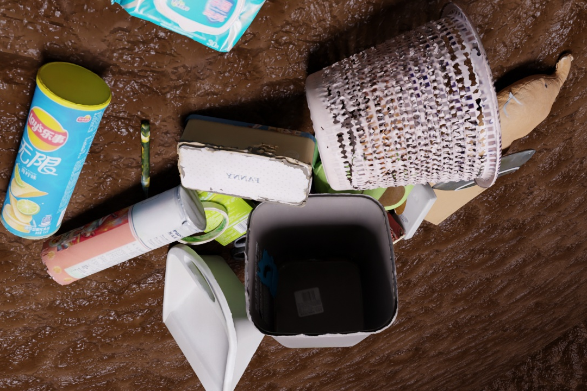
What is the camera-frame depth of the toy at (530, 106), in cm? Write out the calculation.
Edges: (570, 53), (502, 148)
True size parallel to the image plane ≈ 18.8 cm
Size in the image = √((570 − 502)² + (148 − 53)²) = 117 px
Focal length ≈ 500 px
Distance from the camera = focal length × true size ÷ size in the image = 500 × 18.8 ÷ 117 = 80.3 cm
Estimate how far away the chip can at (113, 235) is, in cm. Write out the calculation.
Edges: (46, 265), (202, 203)
True size parallel to the image plane ≈ 22.8 cm
Size in the image = √((202 − 46)² + (265 − 203)²) = 168 px
Distance from the camera = focal length × true size ÷ size in the image = 500 × 22.8 ÷ 168 = 67.9 cm
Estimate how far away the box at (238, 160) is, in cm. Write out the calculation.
Edges: (176, 145), (312, 168)
True size parallel to the image plane ≈ 17.4 cm
Size in the image = √((312 − 176)² + (168 − 145)²) = 138 px
Distance from the camera = focal length × true size ÷ size in the image = 500 × 17.4 ÷ 138 = 63.0 cm
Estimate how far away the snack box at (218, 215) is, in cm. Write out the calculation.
Edges: (179, 241), (252, 207)
True size parallel to the image plane ≈ 12.2 cm
Size in the image = √((252 − 179)² + (241 − 207)²) = 81 px
Distance from the camera = focal length × true size ÷ size in the image = 500 × 12.2 ÷ 81 = 75.3 cm
